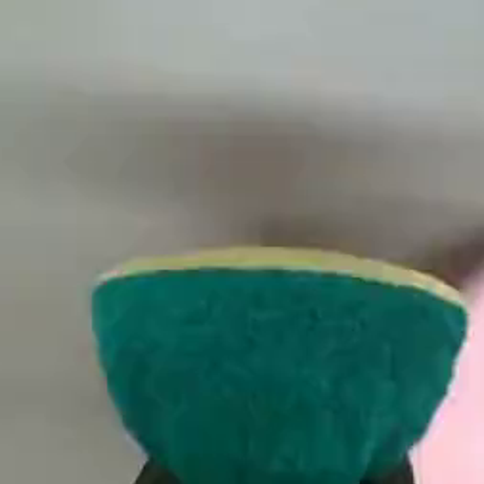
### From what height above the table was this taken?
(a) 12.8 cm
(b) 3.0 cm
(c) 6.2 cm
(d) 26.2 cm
d

